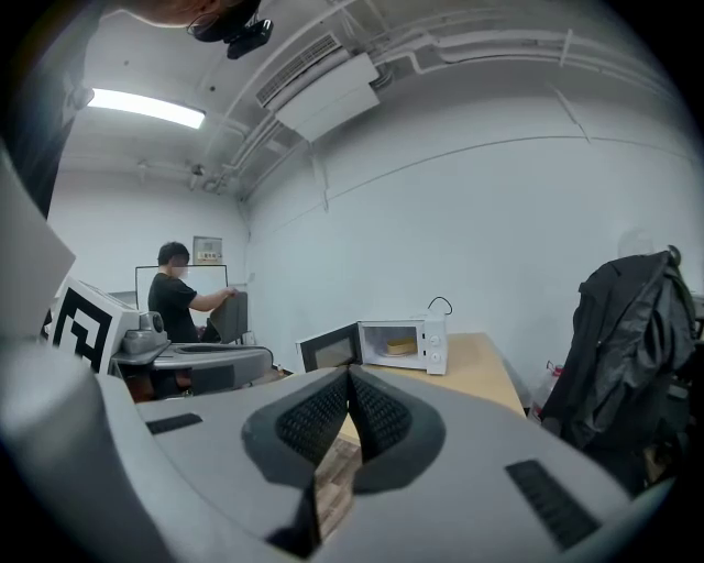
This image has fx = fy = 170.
Q1. What's the z-distance of the point at (439,174) from the camera? (Unit: m)
A1. Estimated at 1.044 metres.

Q2. What's nearer the camera in this picture, the point at (439,337) or the point at (255,192)?
A2. The closer one is the point at (439,337).

Q3. Say which is more distant from the camera: the point at (398,208) or the point at (474,389).
A3. The point at (398,208) sits farther back.

